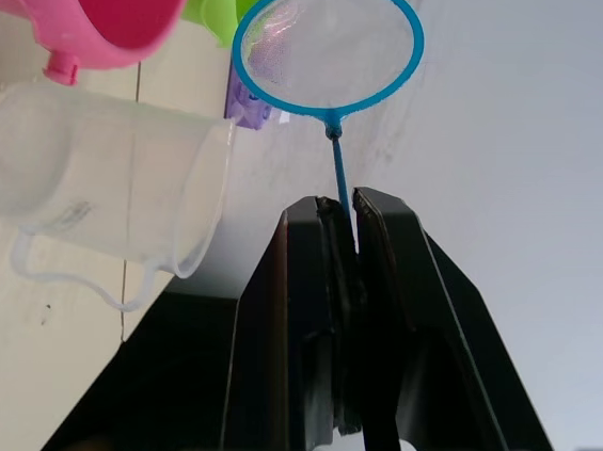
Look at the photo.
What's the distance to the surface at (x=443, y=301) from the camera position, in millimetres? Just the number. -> 62
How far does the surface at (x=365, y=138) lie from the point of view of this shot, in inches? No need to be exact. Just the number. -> 28
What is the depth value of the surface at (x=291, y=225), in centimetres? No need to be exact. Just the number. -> 8
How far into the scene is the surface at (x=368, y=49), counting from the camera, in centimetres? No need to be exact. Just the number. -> 16
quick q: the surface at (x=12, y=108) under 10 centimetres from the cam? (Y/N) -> N
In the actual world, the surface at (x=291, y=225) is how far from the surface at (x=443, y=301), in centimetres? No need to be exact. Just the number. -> 3
